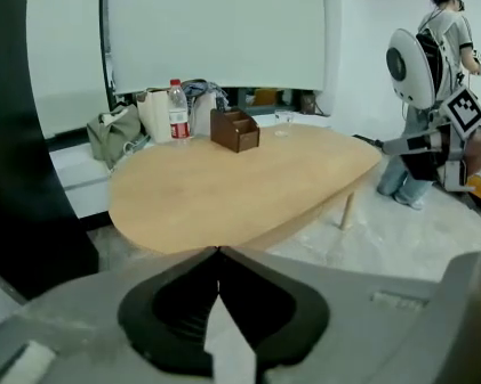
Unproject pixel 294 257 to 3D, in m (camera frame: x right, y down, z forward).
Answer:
(0.233, 0.288, 0.746)

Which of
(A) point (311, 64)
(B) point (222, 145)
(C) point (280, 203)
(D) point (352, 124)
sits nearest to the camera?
(C) point (280, 203)

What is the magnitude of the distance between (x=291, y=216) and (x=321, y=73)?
65.34 inches

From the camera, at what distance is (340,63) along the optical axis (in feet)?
3.950

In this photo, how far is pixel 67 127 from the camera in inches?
21.77

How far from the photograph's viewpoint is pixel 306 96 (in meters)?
1.440

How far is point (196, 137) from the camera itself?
24.71 inches

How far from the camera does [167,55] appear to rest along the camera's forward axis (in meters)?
0.692

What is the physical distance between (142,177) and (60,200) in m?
0.337

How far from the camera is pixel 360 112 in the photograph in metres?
1.459

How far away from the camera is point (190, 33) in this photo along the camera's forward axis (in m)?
0.676

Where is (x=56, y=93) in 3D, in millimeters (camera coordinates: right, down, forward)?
(-837, -423, 436)

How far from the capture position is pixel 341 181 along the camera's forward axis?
424mm

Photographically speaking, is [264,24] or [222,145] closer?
[222,145]

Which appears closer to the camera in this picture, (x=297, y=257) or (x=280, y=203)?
(x=280, y=203)

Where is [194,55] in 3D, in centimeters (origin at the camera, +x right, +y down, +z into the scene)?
(-24.1, -77.9, 76.6)

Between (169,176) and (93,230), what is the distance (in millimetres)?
700

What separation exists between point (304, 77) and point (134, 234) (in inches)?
64.25

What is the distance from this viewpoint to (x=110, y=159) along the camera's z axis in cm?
56.7

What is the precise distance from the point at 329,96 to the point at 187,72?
4.390ft

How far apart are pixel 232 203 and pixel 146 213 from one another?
16.3 centimetres

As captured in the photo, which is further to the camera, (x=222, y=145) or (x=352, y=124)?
(x=352, y=124)

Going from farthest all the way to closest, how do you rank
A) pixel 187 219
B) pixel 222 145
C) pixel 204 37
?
1. pixel 204 37
2. pixel 222 145
3. pixel 187 219
